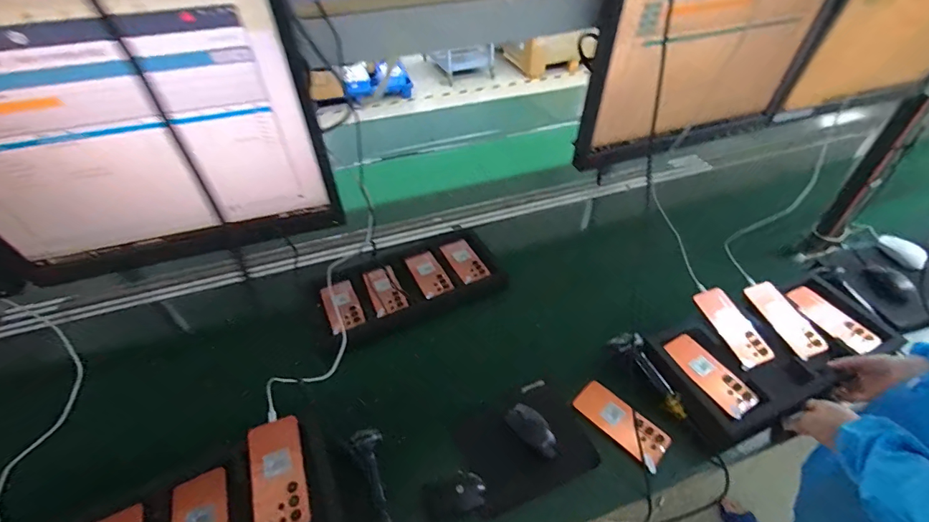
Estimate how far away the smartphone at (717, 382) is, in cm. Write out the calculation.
Edge pixels: (672, 339), (749, 410)
Actual size across the view ~ 20.4 cm
Apparent size = sqrt((749 - 672)**2 + (410 - 339)**2) = 105 px
Focal length ~ 420 px
Depth = focal length * actual size / apparent size = 420 * 20.4 / 105 = 81.6 cm
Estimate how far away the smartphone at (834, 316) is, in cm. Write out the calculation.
Edge pixels: (789, 291), (874, 349)
Actual size across the view ~ 22.5 cm
Apparent size = sqrt((874 - 789)**2 + (349 - 291)**2) = 103 px
Depth = focal length * actual size / apparent size = 420 * 22.5 / 103 = 91.7 cm
